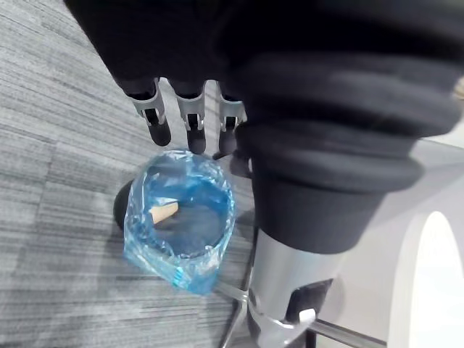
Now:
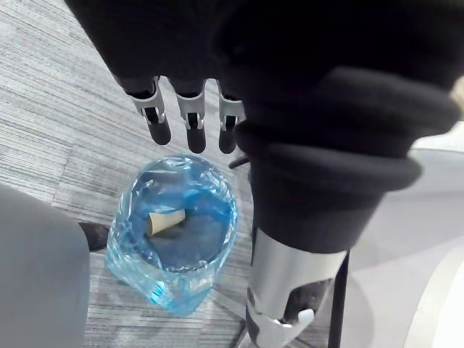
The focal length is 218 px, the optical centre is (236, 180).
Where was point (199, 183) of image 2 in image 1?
[199, 174]
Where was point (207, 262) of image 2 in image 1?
[212, 247]
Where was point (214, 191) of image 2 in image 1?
[213, 181]
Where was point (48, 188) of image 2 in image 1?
[35, 189]
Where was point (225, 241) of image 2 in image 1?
[226, 227]
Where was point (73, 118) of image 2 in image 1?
[54, 114]
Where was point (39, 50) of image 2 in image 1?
[11, 41]
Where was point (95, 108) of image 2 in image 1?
[76, 102]
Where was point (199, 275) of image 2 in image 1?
[205, 260]
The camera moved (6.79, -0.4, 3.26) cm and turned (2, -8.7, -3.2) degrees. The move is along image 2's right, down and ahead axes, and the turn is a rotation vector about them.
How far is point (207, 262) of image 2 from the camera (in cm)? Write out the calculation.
In image 1: (212, 247)
Lens distortion: small
Corrected for the turn = (212, 247) rotated by (-2, 8.7, 3.2) degrees = (241, 254)
Shift in x = 241 − 207 = 34 px
Pixels from centre = 241 − 236 = 5 px
Depth = (focal length × move right − pixels from centre × move ahead) / shift = (218 × 6.79 − 5 × 3.26) / 34 = (1480.22 − 16.3) / 34 = 1463.92 / 34 = 43.1 cm
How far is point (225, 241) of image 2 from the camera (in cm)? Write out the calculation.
In image 1: (226, 227)
Lens distortion: small
Corrected for the turn = (226, 227) rotated by (-2, 8.7, 3.2) degrees = (256, 236)
Shift in x = 256 − 225 = 31 px
Pixels from centre = 256 − 236 = 20 px
Depth = (focal length × move right − pixels from centre × move ahead) / shift = (218 × 6.79 − 20 × 3.26) / 31 = (1480.22 − 65.2) / 31 = 1415.02 / 31 = 45.6 cm
